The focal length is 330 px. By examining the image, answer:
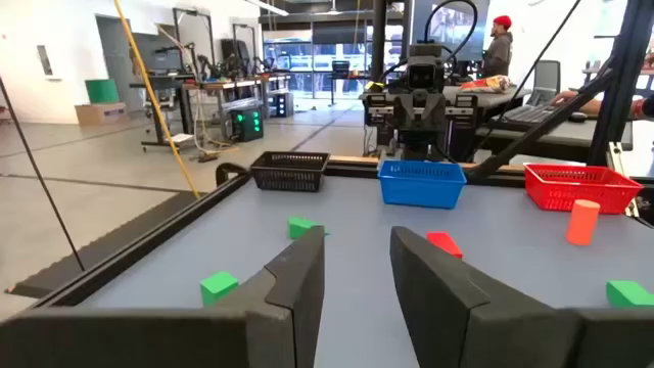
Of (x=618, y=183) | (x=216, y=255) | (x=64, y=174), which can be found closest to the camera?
(x=216, y=255)

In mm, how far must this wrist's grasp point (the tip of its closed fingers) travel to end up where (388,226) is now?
439

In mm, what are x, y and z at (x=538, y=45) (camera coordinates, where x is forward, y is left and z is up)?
(4785, -3045, 2073)

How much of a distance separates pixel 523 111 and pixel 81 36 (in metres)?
7.066

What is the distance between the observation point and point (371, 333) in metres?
0.321

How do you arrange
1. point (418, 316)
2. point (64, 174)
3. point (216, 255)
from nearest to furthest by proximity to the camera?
1. point (418, 316)
2. point (216, 255)
3. point (64, 174)

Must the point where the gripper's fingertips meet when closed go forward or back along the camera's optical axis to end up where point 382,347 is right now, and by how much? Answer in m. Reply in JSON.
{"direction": "forward", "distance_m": 0.195}

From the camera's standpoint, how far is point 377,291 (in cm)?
38.0

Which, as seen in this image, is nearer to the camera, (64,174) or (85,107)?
(64,174)

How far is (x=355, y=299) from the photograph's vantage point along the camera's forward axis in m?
0.369

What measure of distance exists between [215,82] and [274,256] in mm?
4854

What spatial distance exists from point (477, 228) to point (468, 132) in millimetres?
564

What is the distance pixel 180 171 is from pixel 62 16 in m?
4.215

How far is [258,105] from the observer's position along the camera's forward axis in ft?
17.241

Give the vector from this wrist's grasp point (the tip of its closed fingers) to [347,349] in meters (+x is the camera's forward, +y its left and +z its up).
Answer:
(0.194, -0.007, -0.130)

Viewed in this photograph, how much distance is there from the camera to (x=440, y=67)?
0.552 meters

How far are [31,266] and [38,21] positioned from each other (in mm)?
5547

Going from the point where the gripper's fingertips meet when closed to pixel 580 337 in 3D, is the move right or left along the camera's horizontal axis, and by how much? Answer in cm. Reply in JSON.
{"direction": "right", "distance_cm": 1.7}

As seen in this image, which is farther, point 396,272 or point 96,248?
point 96,248

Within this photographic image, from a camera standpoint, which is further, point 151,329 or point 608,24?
point 608,24

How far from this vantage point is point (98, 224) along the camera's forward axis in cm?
245.3

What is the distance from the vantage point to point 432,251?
0.084 metres

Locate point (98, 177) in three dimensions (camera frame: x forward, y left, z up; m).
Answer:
(3.490, 2.459, 0.106)

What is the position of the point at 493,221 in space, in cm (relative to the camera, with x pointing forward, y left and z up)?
(55.1, -27.3, -5.7)

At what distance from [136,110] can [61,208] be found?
397.9cm

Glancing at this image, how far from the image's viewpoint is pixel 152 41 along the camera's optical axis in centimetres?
425.5

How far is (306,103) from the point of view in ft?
19.114
